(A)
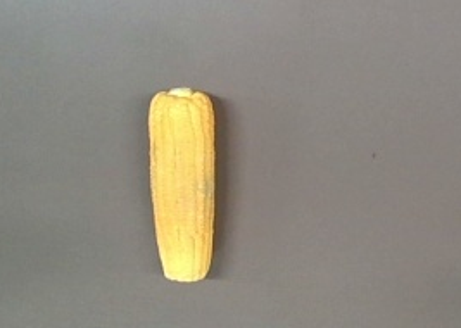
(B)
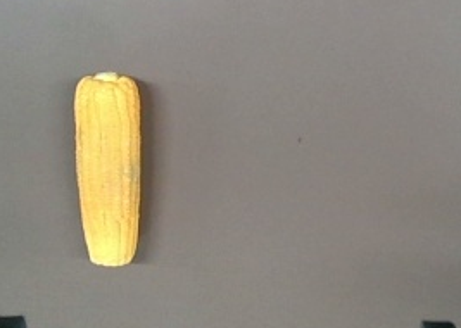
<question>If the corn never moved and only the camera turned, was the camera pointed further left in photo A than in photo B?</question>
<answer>Yes.</answer>
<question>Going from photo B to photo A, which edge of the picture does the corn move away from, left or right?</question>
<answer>Left.</answer>
